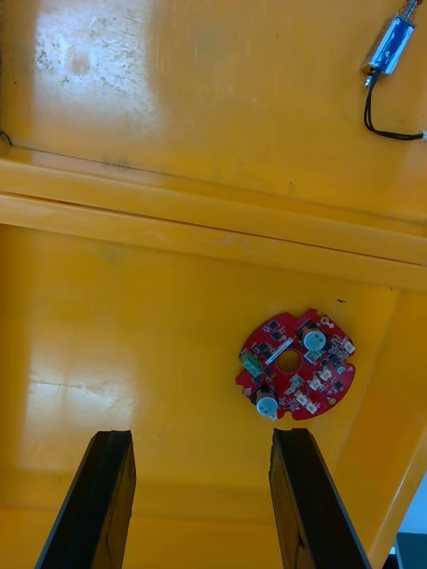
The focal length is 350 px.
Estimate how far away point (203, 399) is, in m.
0.29
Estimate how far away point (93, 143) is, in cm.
22.6
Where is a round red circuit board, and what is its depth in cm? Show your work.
Position in the image: (322, 372)
Edges: (256, 406), (337, 326)
Size in pixels = √((337 − 256)² + (406 − 326)²) = 114 px
Real size ≈ 8.8 cm
Depth = focal length × real size ÷ size in pixels = 350 × 8.8 ÷ 114 = 27.0 cm
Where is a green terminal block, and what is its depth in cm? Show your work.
Position in the image: (253, 364)
Edges: (242, 354), (260, 372)
Size in pixels = √((260 − 242)² + (372 − 354)²) = 25 px
Real size ≈ 1.9 cm
Depth = focal length × real size ÷ size in pixels = 350 × 1.9 ÷ 25 = 26.6 cm
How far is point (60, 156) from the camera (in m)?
0.23
